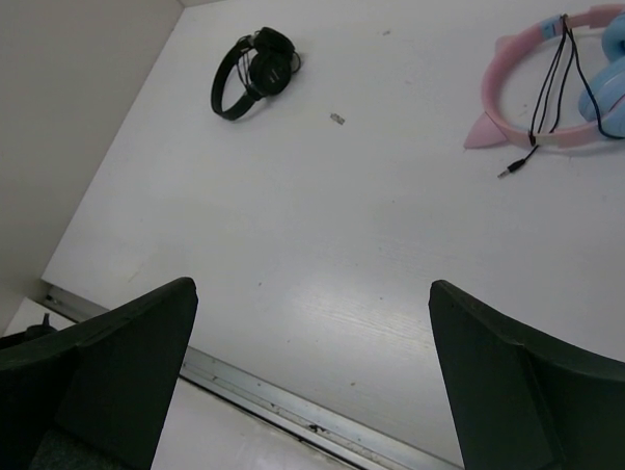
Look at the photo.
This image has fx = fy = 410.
Does the surface at (217, 62) or the surface at (504, 266) sit farther from the camera? Answer in a sentence. The surface at (217, 62) is more distant.
Which lies at the greater depth: the surface at (192, 450) or the surface at (537, 257)? Answer in a sentence. I think the surface at (192, 450).
For this image, determine the depth of the surface at (185, 206). Tell me briefly. 69.9cm or so.
distance camera the surface at (196, 316)
Answer in a sentence. I'd estimate 59.6cm.
Can you measure the surface at (537, 257) to the surface at (192, 450)? Tell me briefly. Straight line: 46.4cm.
